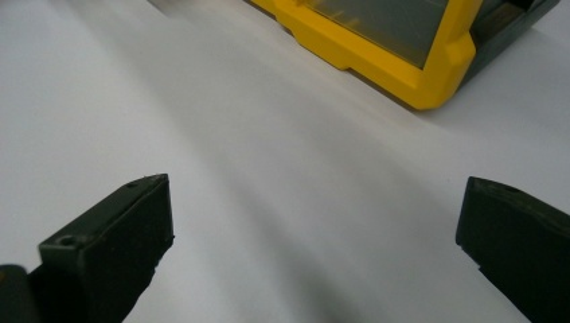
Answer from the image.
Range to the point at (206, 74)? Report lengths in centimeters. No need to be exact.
around 24 cm
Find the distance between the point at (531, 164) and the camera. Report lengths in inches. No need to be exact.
around 7 in
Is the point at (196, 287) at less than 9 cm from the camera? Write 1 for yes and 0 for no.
0
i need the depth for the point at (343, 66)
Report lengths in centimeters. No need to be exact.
around 22 cm
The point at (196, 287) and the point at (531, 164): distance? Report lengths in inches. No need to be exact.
around 8 in
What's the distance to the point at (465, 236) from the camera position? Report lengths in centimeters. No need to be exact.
around 9 cm
